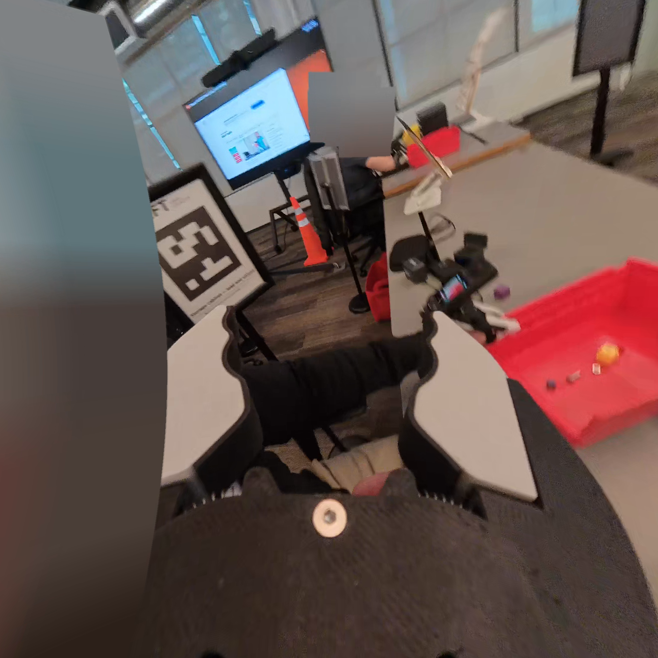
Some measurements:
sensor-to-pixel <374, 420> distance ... 1.38 m
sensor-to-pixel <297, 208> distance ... 2.81 m
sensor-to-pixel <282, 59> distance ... 2.71 m
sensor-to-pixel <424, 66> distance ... 3.69 m
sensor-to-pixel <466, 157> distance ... 1.49 m
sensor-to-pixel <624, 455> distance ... 0.37 m
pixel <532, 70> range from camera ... 3.45 m
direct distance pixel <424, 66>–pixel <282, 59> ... 2.17 m
